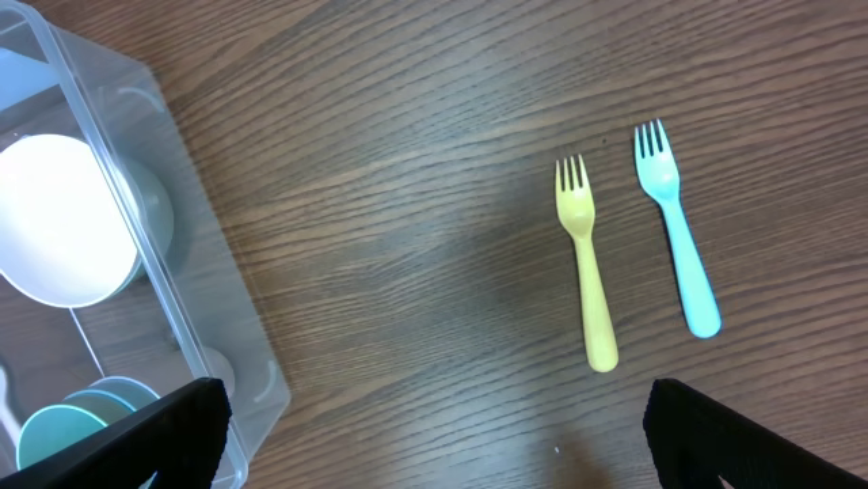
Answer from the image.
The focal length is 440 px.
**Question:** In a 1x2 grid whose cells are indexed by decreasing x, which cell contains the container near column 79, row 93, column 0 or column 1?
**Answer:** column 1

**Question:** A hand reaching in from which edge of the photo is more likely to knock the container near column 79, row 93, left or right?
**Answer:** left

